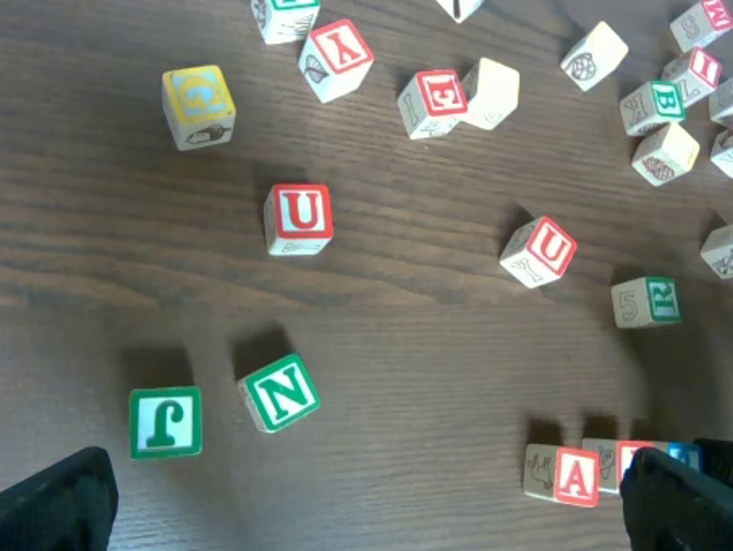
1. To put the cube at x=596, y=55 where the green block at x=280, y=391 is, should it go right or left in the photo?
left
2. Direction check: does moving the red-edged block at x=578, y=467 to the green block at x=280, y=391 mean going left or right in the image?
left
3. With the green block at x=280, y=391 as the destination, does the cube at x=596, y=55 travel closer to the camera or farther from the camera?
closer
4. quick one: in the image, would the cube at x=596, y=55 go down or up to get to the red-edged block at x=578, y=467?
down
